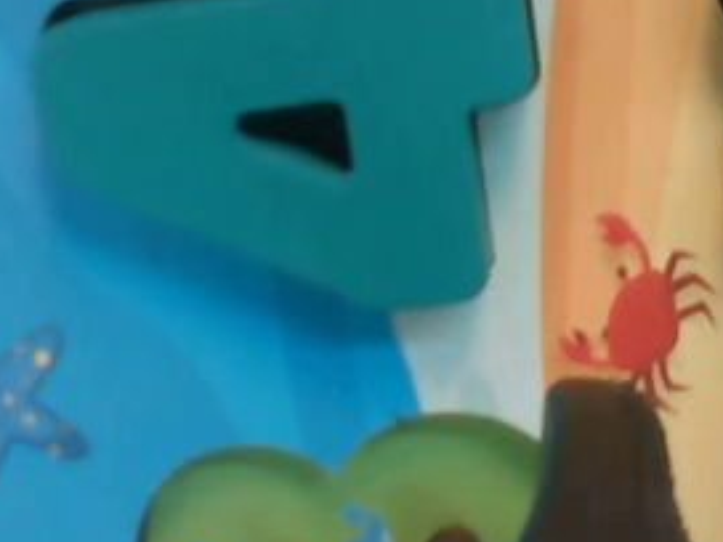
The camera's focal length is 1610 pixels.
[INFO] est. distance the point at (x=203, y=405) to the point at (x=373, y=181) (inches): 1
[INFO] camera range to the point at (x=213, y=296) (inches): 5
[INFO] the point at (x=171, y=213) range from camera (inches): 5
[INFO] the point at (x=689, y=338) depth from viewpoint (inches): 5
[INFO] range the point at (x=689, y=338) to the point at (x=421, y=237) (inches): 1
[INFO] the point at (x=373, y=181) depth (from camera) (inches): 5
[INFO] the point at (x=578, y=301) camera range (inches): 5
